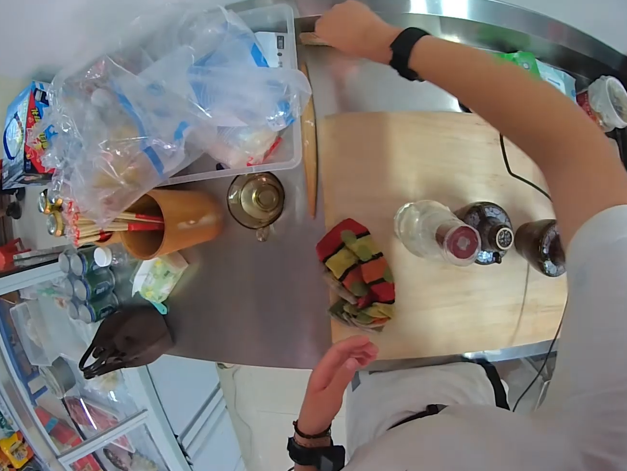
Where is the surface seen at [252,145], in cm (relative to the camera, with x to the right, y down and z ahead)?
(-9.8, -14.9, 46.3)

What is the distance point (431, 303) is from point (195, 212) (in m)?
0.488

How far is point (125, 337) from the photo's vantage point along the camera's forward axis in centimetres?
56.2

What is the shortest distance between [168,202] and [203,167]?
0.686 ft

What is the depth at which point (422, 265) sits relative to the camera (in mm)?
537

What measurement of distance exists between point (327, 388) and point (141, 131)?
496 millimetres

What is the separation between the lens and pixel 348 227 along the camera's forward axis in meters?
0.536

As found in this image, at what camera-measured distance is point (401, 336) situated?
22.68 inches

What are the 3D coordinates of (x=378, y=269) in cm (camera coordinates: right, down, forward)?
(11.9, 6.0, 52.6)

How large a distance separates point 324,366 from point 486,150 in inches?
19.65

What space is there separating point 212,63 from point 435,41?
375mm

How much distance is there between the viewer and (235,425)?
1.630m

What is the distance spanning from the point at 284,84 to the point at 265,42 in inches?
4.45

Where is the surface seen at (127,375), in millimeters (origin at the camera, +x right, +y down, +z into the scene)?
(-745, 546, 910)

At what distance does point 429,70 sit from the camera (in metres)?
0.245

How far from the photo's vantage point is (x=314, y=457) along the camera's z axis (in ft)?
1.059

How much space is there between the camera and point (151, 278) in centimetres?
58.2

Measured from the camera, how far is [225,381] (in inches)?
64.58
